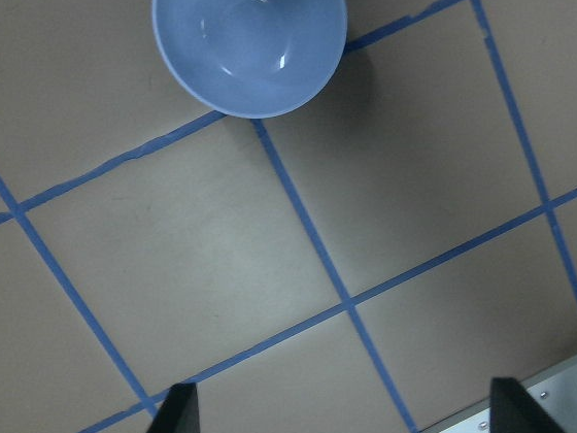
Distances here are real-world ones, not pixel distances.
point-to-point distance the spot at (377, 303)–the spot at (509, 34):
30cm
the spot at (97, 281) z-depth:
48cm
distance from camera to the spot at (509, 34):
46cm
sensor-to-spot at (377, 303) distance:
51cm
